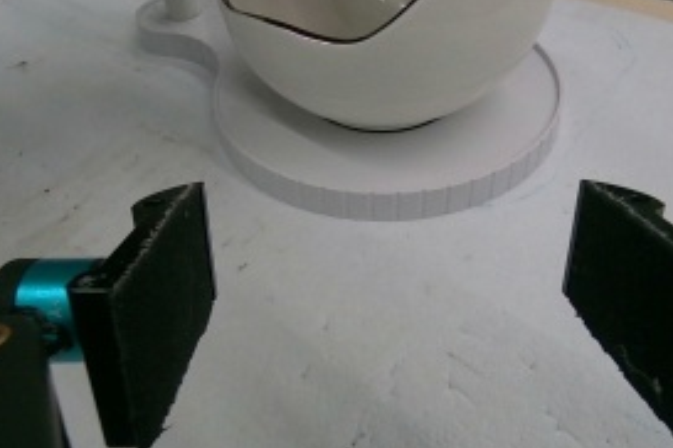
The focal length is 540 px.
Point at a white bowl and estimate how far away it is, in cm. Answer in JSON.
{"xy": [380, 33], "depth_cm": 16.9}
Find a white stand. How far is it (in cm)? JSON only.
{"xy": [430, 171], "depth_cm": 21.4}
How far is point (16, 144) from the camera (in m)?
0.264
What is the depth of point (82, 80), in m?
0.300
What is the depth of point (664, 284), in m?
0.083
